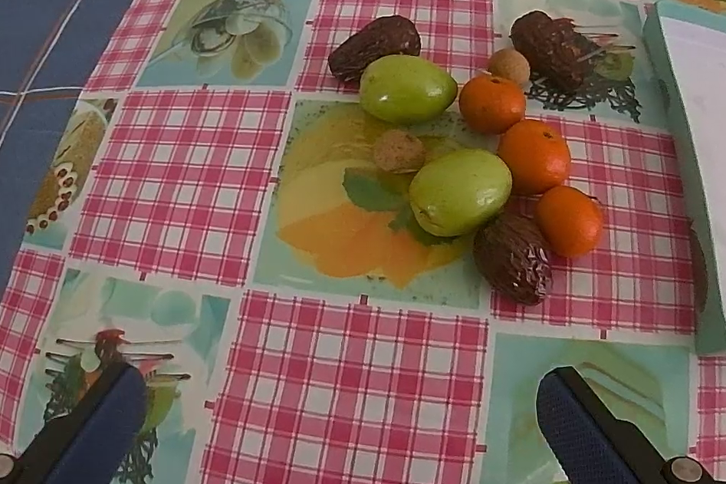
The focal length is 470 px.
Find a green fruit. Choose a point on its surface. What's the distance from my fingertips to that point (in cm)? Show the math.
Where the fingertips would meet: at (336, 350), depth ~ 13.1 cm
Green fruit: at (459, 189), depth ~ 21.1 cm
Forward = object depth - fingertip depth = 21.1 - 13.1 = 8.0 cm
Right of the fingertips ~ 5.6 cm
Down from the fingertips ~ -5.2 cm
Distance = sqrt(forward**2 + right**2 + down**2) = sqrt(8.0**2 + 5.6**2 + (-5.2)**2) = 11.1 cm
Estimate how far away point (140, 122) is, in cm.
29.3
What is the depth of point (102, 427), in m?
0.080
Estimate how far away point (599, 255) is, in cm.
22.2
